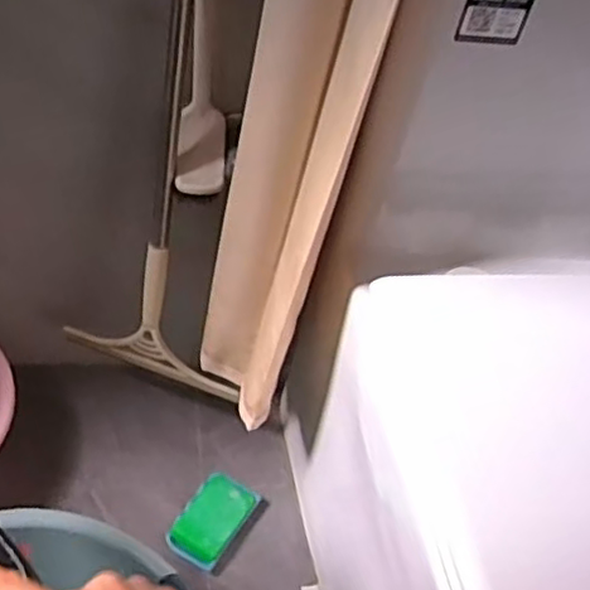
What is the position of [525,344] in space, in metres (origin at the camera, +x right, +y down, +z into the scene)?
(0.202, 0.047, 0.708)

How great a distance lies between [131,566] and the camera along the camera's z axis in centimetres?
73.5

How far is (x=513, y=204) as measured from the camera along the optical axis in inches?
31.74

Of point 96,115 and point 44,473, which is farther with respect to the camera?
point 44,473

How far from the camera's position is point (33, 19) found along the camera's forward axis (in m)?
0.74

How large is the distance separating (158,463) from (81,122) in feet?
1.49

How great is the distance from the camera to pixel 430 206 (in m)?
0.80

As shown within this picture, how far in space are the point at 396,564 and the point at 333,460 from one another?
198 millimetres

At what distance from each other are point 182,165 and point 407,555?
430mm

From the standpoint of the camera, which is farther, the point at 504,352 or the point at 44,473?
the point at 44,473

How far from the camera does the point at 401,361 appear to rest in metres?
0.70

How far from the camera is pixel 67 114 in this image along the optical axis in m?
0.82

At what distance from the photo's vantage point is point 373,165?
716 mm

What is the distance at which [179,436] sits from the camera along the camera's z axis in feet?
3.38

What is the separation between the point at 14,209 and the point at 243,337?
32.4cm

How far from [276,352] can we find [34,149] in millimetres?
366

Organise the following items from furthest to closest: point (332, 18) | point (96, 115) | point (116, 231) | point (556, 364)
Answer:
point (116, 231)
point (96, 115)
point (556, 364)
point (332, 18)

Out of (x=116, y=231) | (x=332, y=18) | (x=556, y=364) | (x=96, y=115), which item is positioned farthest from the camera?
(x=116, y=231)

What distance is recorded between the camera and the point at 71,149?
85.3 cm

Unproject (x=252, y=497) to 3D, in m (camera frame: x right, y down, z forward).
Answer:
(-0.056, 0.259, 0.948)

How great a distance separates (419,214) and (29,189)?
1.466 ft

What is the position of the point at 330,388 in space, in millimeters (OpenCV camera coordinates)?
(36, 103, 825)
